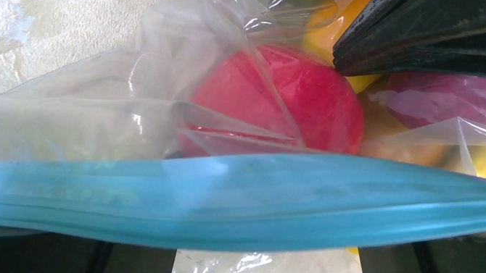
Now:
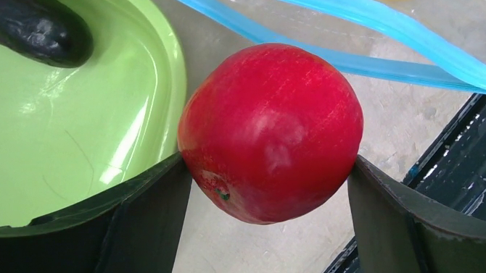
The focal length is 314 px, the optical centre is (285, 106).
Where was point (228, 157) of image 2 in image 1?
moved
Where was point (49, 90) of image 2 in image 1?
out of view
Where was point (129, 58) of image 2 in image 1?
out of view
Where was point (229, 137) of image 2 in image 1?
moved
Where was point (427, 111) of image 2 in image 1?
out of view
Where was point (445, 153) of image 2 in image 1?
out of view
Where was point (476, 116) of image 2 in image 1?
out of view
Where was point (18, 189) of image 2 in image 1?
out of view
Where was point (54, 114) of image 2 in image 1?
out of view
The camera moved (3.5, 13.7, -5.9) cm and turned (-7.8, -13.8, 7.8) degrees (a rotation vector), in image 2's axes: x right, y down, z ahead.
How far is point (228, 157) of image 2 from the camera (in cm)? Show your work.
Match in image 1: it moved, so can't triangulate
Depth ≈ 11.1 cm
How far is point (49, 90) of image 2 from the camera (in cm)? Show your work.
Match in image 1: out of view, so can't triangulate
Depth ≈ 23.4 cm
